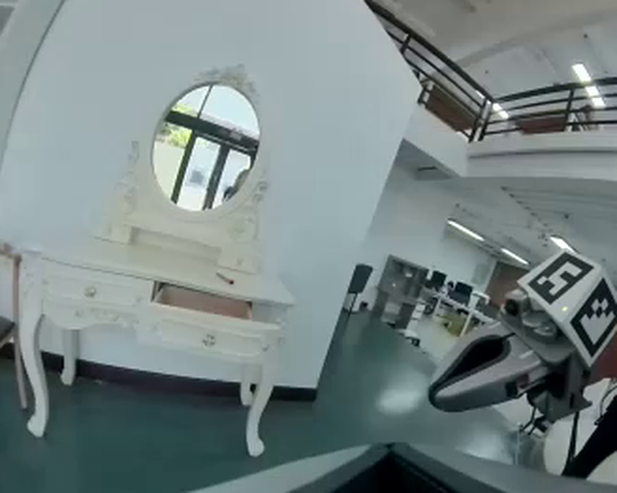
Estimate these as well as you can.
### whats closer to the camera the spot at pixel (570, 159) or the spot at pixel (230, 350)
Closer: the spot at pixel (230, 350)

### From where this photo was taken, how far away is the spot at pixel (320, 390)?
It's about 6.4 feet away.

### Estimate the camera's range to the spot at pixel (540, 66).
Looks like 8.8 feet.

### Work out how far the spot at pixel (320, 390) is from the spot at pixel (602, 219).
Around 14.7 feet.

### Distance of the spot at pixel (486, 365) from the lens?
Around 0.7 feet.

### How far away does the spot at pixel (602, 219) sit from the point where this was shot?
Roughly 9.1 feet from the viewpoint.

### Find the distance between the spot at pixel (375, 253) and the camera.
Estimated at 15.5 feet.

